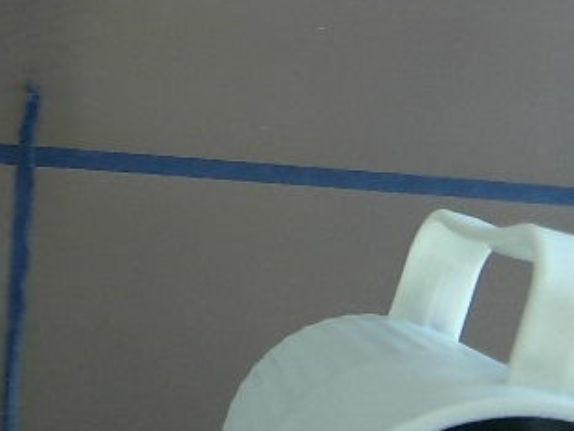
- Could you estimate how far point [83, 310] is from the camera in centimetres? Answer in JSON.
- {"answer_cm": 41.7}
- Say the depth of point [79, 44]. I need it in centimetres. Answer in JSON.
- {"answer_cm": 41.6}
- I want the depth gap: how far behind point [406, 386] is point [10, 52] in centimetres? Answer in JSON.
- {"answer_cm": 23.3}
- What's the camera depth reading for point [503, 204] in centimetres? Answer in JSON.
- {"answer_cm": 46.3}
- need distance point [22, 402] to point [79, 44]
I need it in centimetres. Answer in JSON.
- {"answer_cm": 17.8}
